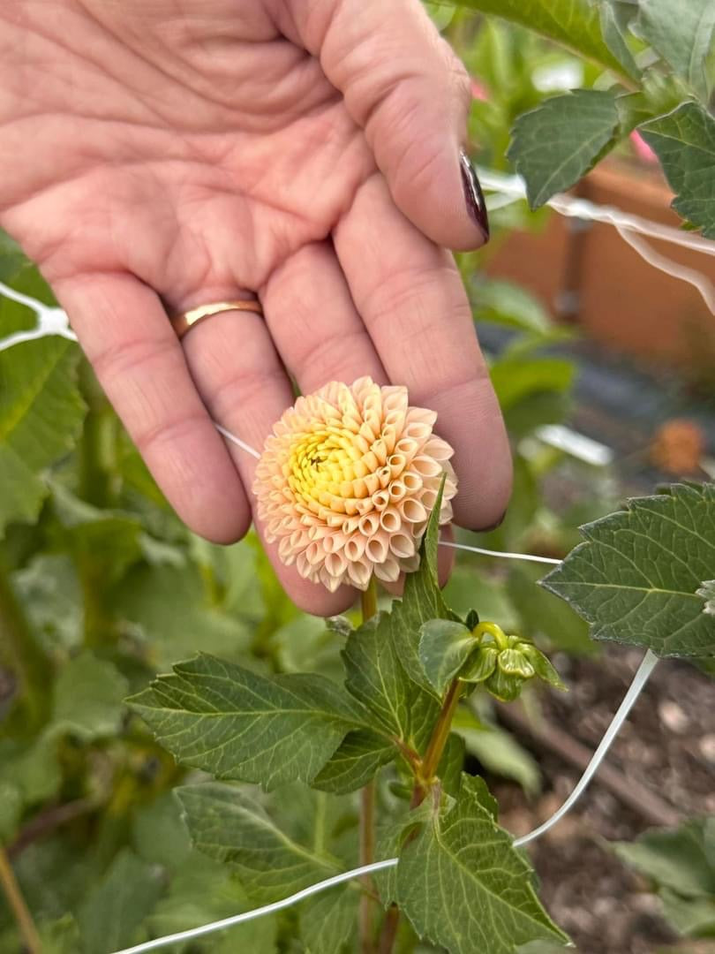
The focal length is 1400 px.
Operator: Tell me the distance between the camera and the serrated leaf @ (x=247, y=720). I need it in inches. Reply in plain English.
Robot: Close to 9.9 inches.
Operator: How far from the camera would you say the gold ring @ (x=210, y=312) is? I need it in inches. Reply in plain English.
Robot: Looks like 14.1 inches.
Operator: Quick one: the peach dahlia bloom @ (x=353, y=483) or point (x=41, y=6), which is farther out from the camera? Reply in plain English.
Robot: My answer is point (x=41, y=6).
Operator: Find the depth of point (x=73, y=532). I need it in inches. Reply in plain English.
Robot: It's 15.4 inches away.
Operator: So which is further, point (x=106, y=473) or point (x=320, y=751)? Reply in plain English.
Robot: The more distant is point (x=106, y=473).
Operator: In the actual world, the peach dahlia bloom @ (x=353, y=483) is how far from the serrated leaf @ (x=247, y=720)? I need it in inches. Reply in plain English.
Robot: They're about 2.0 inches apart.
Operator: If you measured straight from the gold ring @ (x=210, y=312) to point (x=320, y=751) with a ruler, what would you get? I need it in inches. Reply in plain English.
Robot: Best guess: 5.7 inches.
